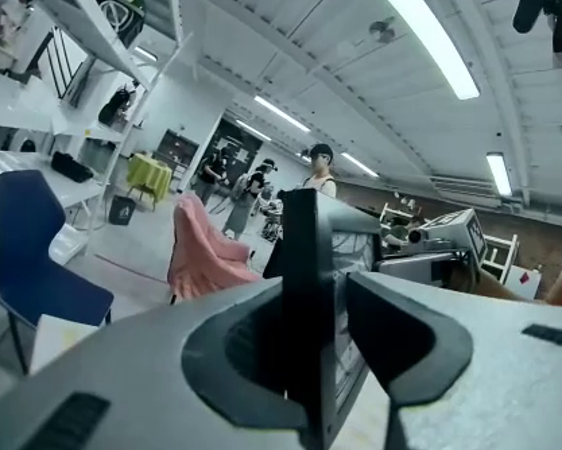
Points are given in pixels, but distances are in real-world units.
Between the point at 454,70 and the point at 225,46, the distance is 3.42 m.
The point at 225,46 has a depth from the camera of 2.60 m.
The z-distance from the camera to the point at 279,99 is 3.74 m.
